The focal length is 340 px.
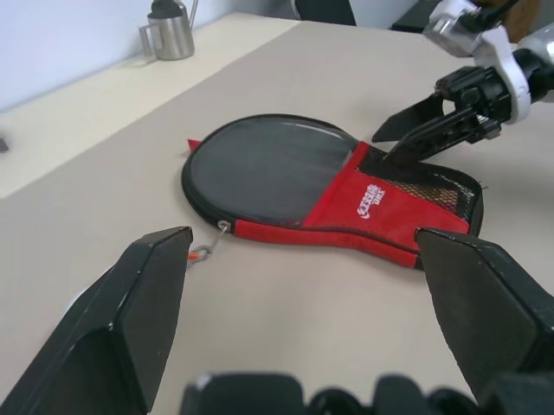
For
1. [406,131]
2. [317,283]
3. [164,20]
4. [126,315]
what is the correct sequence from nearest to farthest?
1. [126,315]
2. [317,283]
3. [406,131]
4. [164,20]

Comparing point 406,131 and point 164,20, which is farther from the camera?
point 164,20

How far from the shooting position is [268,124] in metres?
0.411

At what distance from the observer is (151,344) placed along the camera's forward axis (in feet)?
0.226

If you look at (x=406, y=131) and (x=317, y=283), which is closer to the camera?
(x=317, y=283)

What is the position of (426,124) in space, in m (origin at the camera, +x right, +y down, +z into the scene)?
(0.136, -0.077, 0.311)

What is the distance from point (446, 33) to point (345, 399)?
1.022 ft

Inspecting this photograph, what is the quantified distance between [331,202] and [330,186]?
0.077 ft

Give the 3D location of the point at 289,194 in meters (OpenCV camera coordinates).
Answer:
(0.011, -0.014, 0.320)

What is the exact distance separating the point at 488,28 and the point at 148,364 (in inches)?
12.90

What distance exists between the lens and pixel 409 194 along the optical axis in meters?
0.310

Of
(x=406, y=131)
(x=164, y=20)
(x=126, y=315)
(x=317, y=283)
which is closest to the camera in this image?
(x=126, y=315)

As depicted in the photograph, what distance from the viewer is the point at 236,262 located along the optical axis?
27.1 cm

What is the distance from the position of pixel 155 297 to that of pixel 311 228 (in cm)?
22.0

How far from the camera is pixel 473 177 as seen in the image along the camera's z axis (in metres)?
0.348

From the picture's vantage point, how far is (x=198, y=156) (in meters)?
0.362

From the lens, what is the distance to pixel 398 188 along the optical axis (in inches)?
12.44

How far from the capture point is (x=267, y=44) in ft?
2.235

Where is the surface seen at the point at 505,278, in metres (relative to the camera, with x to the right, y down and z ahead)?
(0.045, 0.014, 0.067)

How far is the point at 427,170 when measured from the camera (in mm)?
334

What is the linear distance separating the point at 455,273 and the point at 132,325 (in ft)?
0.239

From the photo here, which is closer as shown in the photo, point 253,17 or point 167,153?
point 167,153

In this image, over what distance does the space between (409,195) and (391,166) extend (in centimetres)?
4.4
